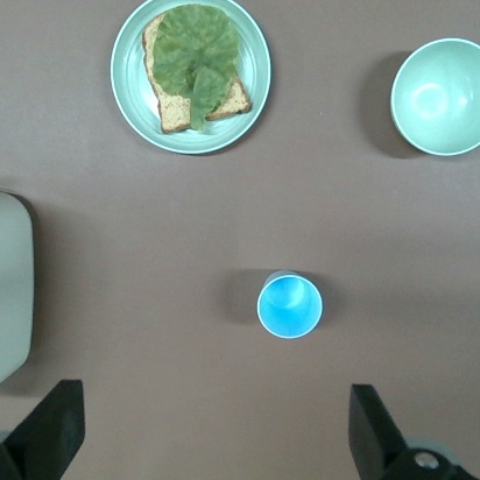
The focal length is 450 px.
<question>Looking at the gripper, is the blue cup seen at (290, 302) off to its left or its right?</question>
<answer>right</answer>
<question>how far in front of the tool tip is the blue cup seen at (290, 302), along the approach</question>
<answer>I'd say 437 millimeters.</answer>
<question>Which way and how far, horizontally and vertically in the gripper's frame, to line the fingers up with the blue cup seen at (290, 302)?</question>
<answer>It's 69 millimeters right and 62 millimeters down in the gripper's frame.</answer>
